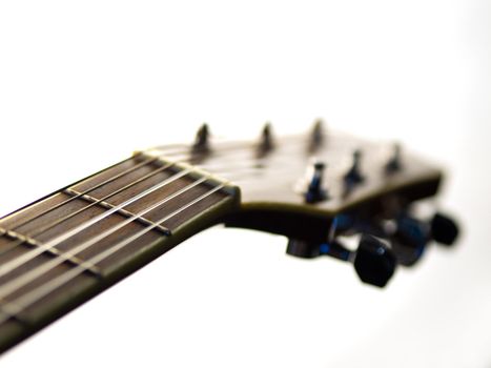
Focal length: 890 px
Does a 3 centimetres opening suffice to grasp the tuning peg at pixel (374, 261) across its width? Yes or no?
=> yes
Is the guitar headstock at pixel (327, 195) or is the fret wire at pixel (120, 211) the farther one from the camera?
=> guitar headstock
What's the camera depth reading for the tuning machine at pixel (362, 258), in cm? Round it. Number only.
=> 32
